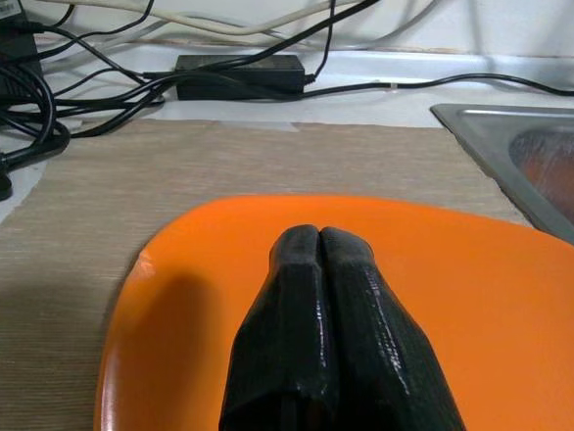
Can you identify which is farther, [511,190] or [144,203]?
[511,190]

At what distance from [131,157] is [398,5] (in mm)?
333

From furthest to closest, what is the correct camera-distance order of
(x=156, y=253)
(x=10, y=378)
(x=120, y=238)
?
(x=120, y=238) > (x=156, y=253) > (x=10, y=378)

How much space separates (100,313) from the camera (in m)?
0.183

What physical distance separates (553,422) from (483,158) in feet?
0.782

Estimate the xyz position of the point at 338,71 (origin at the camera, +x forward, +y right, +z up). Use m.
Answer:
(0.461, 0.060, 0.169)

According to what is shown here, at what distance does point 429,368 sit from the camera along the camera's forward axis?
6.1 centimetres

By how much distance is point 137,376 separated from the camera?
15.1cm

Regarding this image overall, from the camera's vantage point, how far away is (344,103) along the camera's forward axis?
0.422 metres

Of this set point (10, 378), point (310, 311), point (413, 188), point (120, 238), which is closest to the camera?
point (310, 311)

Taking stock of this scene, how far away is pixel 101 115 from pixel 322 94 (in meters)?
0.229

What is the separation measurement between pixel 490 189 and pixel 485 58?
0.263m

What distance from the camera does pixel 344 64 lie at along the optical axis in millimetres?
460

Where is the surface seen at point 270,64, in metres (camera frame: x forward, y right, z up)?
(0.417, -0.017, 0.160)

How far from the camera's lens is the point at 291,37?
397mm

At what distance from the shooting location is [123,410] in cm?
14.1

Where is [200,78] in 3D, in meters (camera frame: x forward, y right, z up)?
(0.392, -0.086, 0.136)

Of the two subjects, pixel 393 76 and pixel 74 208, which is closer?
pixel 74 208

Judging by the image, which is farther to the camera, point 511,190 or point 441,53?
point 441,53

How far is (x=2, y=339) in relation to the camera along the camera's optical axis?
17.2 centimetres

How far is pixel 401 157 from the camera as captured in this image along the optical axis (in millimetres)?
331

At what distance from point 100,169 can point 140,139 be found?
53 mm

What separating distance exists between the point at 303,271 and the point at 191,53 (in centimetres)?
42.2
